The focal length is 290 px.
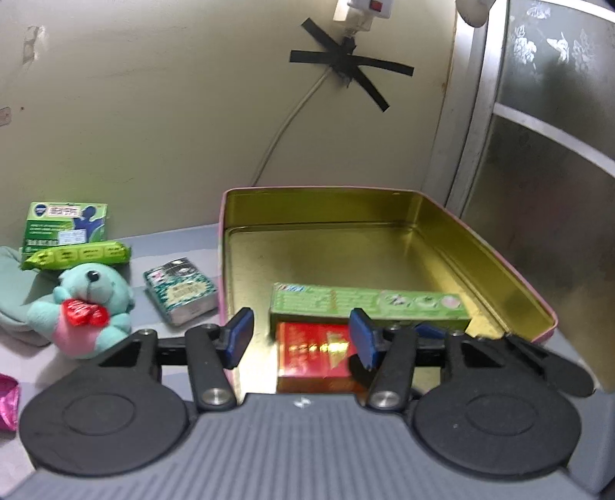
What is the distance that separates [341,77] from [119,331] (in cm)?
42.1

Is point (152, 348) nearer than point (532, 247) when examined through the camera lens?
Yes

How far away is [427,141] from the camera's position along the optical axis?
50.9cm

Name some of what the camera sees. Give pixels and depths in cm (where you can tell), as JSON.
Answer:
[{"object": "long green box", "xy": [369, 306]}, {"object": "teal plush toy", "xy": [85, 304], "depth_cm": 18.0}, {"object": "magenta pouch", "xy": [8, 400]}, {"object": "green wrapped packet", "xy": [77, 256], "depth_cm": 21.6}, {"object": "small green-white pack", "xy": [181, 294], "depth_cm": 24.8}]

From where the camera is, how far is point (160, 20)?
0.749 feet

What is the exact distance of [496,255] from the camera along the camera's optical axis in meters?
0.28

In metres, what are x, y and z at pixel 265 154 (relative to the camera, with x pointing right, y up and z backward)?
(-0.050, 0.136, -0.395)

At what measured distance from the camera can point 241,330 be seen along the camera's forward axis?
0.12 meters

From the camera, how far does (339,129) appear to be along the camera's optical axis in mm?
421

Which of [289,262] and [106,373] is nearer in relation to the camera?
[106,373]

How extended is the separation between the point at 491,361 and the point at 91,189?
1.405 feet

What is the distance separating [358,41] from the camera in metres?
0.34

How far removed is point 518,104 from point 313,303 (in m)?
0.51

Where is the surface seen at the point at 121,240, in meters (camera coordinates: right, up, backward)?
(-0.257, 0.014, -0.355)

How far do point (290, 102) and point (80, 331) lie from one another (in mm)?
367

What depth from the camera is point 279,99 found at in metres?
0.36

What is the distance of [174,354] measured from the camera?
9.4cm

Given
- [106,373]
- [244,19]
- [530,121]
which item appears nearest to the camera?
[106,373]
